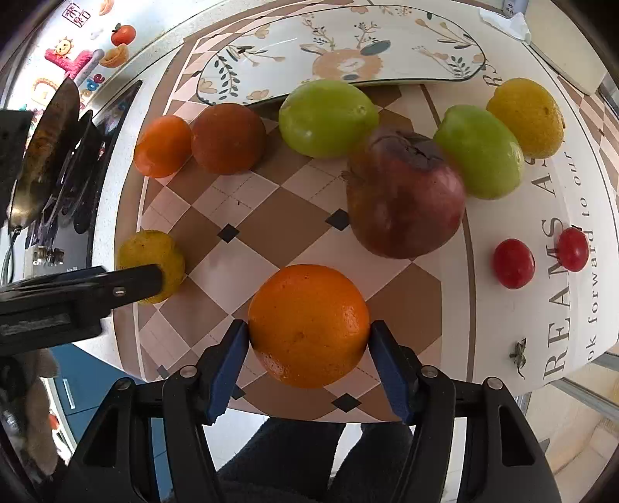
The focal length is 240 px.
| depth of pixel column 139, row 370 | 18 cm |
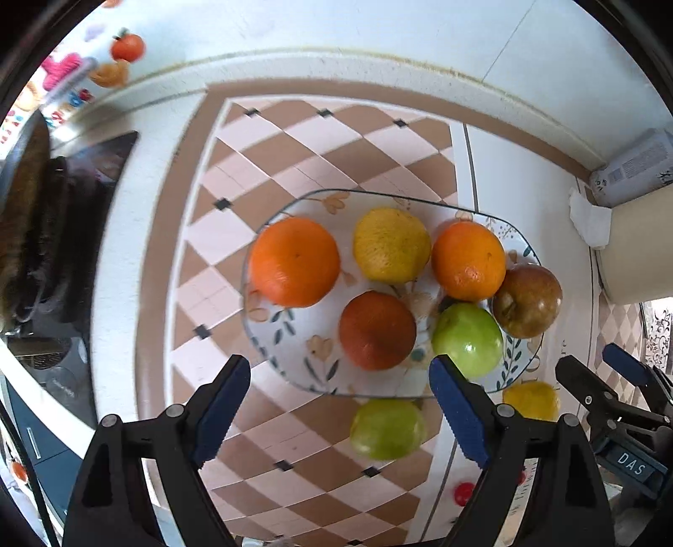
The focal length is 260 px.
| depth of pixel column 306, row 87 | 24 cm |
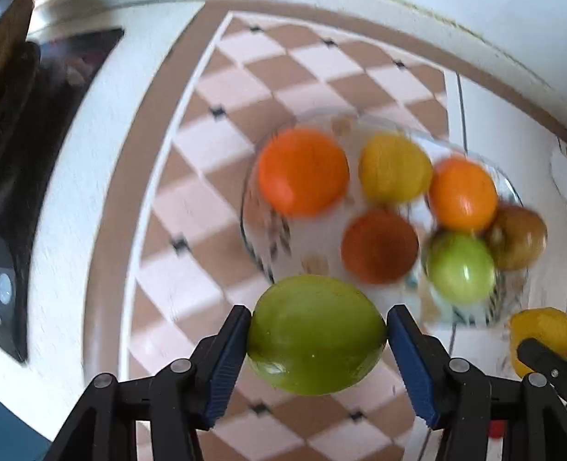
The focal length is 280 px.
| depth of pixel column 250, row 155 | 23 cm |
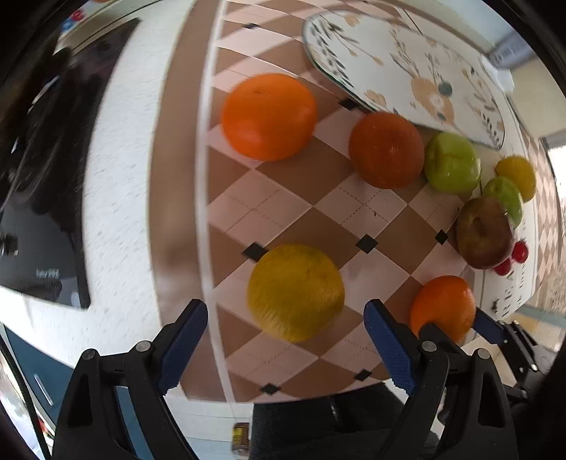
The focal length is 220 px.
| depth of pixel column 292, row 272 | 11 cm |
